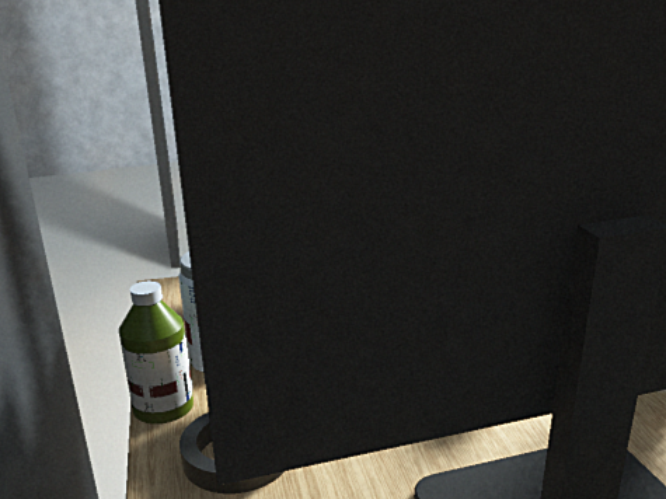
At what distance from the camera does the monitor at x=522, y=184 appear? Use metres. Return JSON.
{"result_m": 0.470}
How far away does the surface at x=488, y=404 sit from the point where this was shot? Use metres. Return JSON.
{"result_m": 0.532}
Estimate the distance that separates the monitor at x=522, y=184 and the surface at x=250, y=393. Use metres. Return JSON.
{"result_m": 0.221}
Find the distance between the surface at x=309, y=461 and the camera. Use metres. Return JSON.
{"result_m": 0.503}
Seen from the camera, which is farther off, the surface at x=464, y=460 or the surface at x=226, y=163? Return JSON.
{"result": "surface at x=464, y=460"}
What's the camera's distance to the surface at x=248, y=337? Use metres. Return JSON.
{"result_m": 0.453}
